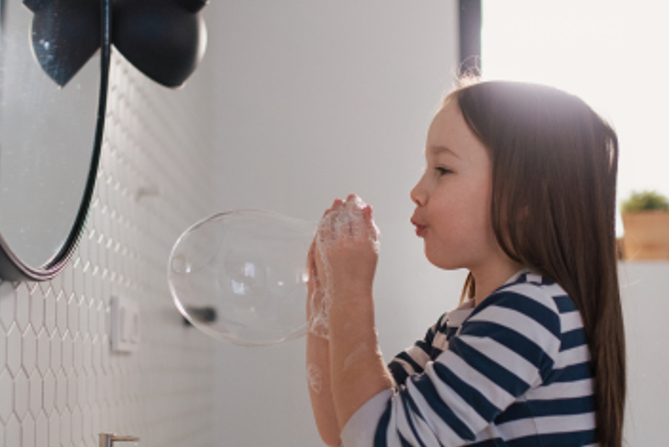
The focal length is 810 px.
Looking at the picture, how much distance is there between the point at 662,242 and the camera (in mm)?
2030

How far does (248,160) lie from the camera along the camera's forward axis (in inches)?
78.4

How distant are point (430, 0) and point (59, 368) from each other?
4.94 feet

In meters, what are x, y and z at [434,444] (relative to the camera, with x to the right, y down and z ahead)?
(0.09, 0.19, 0.70)

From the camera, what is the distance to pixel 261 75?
202 cm

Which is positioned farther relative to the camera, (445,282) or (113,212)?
(445,282)

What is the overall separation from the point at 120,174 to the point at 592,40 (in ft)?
5.04

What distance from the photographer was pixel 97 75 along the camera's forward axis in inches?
35.4

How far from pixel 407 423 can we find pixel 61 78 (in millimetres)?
464

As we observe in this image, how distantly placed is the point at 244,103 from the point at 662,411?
1.24 m

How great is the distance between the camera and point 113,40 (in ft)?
2.98

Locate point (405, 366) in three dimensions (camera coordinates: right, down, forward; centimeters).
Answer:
(8, 17, 95)

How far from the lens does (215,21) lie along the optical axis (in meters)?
2.02

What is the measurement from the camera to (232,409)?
188 cm

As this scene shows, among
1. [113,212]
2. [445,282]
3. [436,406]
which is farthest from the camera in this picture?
[445,282]

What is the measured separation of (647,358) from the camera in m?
1.93

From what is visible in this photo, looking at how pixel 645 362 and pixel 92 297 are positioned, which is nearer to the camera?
pixel 92 297

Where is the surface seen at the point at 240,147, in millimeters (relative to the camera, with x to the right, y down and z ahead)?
(-230, -185, 1997)

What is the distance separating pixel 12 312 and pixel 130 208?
0.44 meters

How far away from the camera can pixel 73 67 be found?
83 cm

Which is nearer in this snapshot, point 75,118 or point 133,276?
point 75,118

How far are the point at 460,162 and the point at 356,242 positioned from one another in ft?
0.52

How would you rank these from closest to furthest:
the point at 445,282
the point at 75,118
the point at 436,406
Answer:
the point at 436,406 → the point at 75,118 → the point at 445,282
